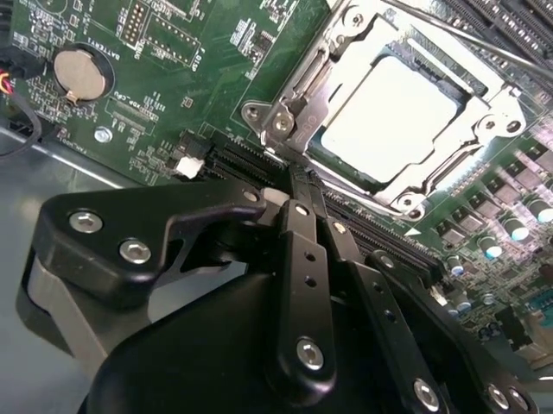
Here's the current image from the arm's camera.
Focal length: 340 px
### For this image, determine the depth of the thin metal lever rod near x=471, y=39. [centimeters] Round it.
12

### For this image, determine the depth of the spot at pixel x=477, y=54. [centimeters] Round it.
13

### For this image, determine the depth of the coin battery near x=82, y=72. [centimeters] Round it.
13

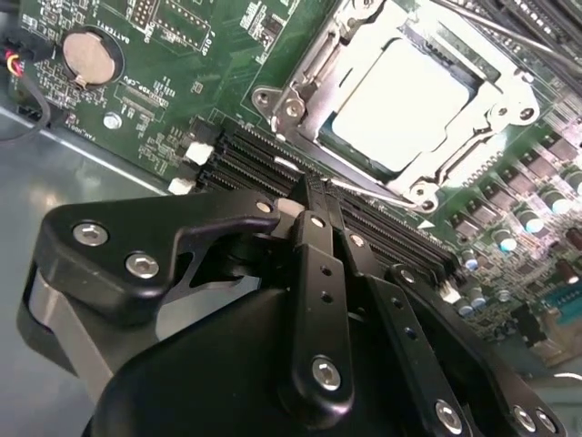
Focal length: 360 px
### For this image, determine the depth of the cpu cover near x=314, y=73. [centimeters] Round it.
14

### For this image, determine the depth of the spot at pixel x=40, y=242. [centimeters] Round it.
7

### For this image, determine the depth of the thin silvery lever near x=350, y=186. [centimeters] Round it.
17

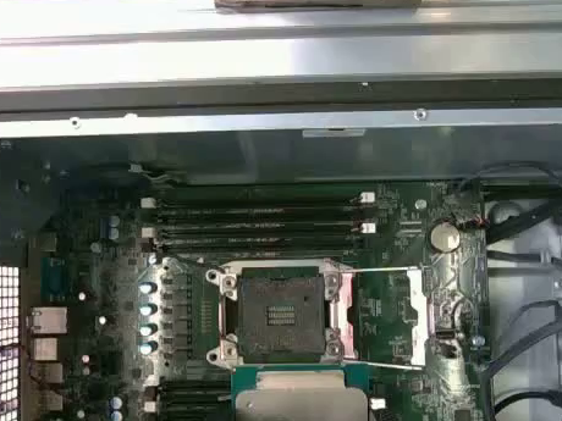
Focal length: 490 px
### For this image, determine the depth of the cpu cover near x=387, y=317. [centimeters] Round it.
33

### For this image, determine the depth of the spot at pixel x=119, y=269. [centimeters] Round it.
33

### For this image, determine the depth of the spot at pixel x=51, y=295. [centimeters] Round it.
32

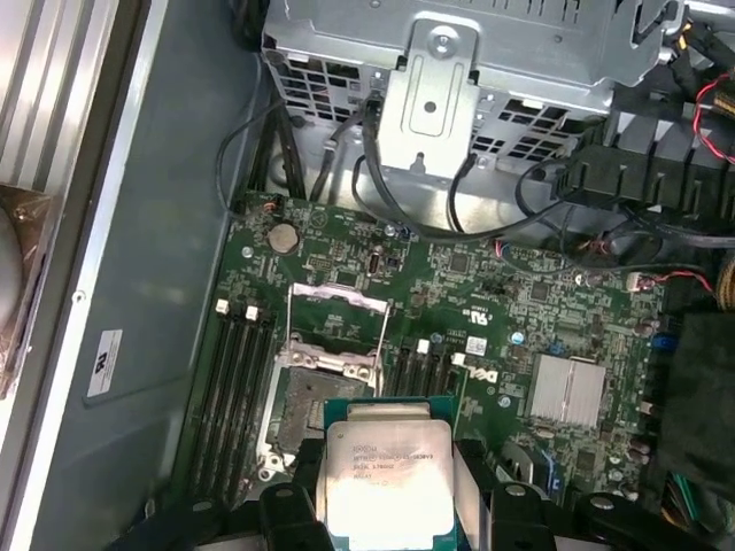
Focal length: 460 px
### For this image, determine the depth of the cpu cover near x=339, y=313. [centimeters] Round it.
32

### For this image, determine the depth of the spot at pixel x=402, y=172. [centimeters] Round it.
24

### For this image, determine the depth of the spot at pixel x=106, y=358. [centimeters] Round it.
21

